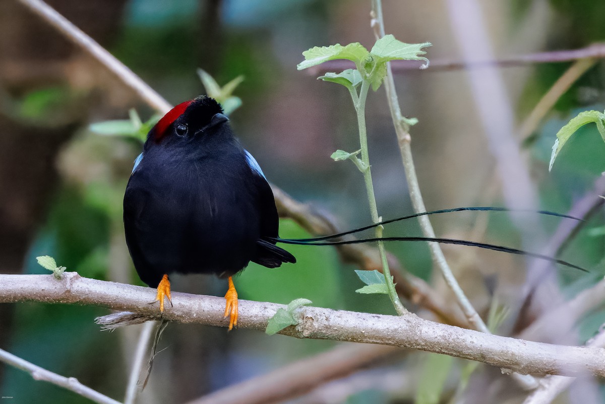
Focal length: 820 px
Which is the more distant of the plant stem with leaves at (363, 81) and point (171, 207)? Answer in a sentence.
Answer: I'd go with point (171, 207).
I'd like the distance from the camera to the green stem at (371, 192). Tell me briefly.
Answer: Estimated at 27.4 cm.
Range to point (257, 212)? Tell me briefly.
Answer: 35.6 cm from the camera.
Check whether the distance from the camera to point (151, 264) is below 53 cm.
Answer: yes
